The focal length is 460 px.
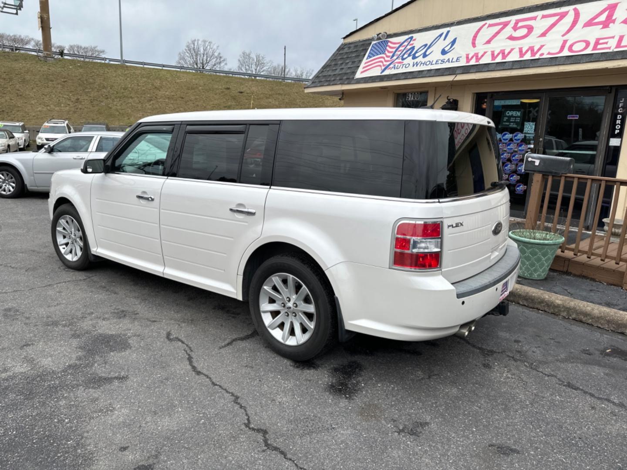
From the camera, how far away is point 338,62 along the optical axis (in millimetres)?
10680

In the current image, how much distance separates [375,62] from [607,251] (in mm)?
6121

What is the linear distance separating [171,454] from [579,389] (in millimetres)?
2710

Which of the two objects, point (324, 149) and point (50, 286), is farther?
point (50, 286)

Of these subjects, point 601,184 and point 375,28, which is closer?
point 601,184

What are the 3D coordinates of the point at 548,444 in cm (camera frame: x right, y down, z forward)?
(133, 118, 257)

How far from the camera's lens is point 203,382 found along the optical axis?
10.2 ft

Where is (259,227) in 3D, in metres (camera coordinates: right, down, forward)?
(-0.40, -0.06, 3.38)

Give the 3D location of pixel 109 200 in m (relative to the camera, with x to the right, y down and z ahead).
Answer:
(-2.05, -0.35, 4.59)

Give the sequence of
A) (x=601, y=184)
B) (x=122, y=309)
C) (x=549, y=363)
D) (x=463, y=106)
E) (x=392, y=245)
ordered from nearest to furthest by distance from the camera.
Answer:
1. (x=392, y=245)
2. (x=549, y=363)
3. (x=122, y=309)
4. (x=601, y=184)
5. (x=463, y=106)

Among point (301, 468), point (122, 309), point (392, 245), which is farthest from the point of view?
point (122, 309)

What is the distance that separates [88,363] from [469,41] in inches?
306

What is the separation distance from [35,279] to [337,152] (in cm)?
396

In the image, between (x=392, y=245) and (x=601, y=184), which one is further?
(x=601, y=184)

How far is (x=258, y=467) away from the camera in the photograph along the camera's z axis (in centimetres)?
233

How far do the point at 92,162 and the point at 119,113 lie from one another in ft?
123

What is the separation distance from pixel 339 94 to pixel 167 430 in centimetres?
982

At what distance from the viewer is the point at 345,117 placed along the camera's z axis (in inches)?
121

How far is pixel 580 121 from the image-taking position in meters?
7.48

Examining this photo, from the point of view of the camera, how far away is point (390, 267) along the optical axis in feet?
9.16

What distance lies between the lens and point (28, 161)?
10922 mm

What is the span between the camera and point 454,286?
2883 mm

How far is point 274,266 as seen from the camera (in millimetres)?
3346
